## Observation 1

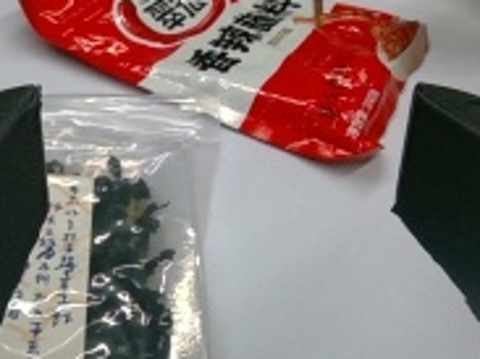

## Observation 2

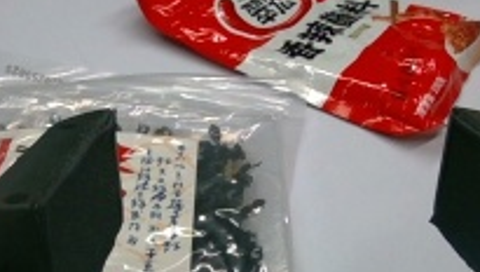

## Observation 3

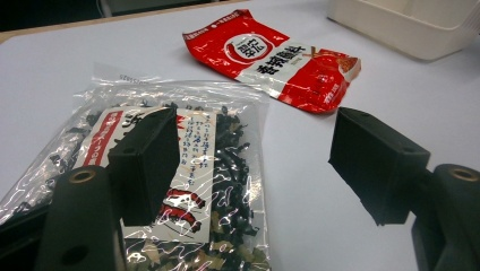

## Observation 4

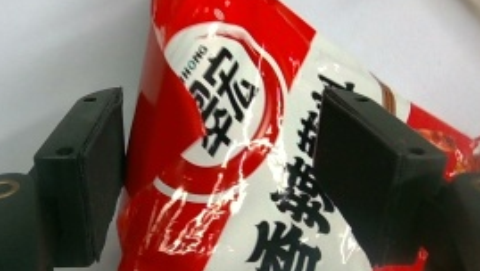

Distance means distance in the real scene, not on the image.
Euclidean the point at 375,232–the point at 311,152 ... 9 centimetres
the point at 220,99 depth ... 17 centimetres
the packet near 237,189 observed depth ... 15 centimetres
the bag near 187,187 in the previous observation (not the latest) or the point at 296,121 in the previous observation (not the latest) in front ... The bag near 187,187 in the previous observation (not the latest)
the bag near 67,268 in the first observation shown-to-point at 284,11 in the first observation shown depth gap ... 17 centimetres
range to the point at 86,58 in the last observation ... 16 centimetres
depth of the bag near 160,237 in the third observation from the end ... 18 centimetres
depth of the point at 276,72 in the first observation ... 29 centimetres
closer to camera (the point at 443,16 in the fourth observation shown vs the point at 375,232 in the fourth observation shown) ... The point at 375,232 in the fourth observation shown
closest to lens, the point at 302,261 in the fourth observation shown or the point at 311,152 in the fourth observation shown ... The point at 302,261 in the fourth observation shown
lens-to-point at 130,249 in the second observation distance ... 18 centimetres
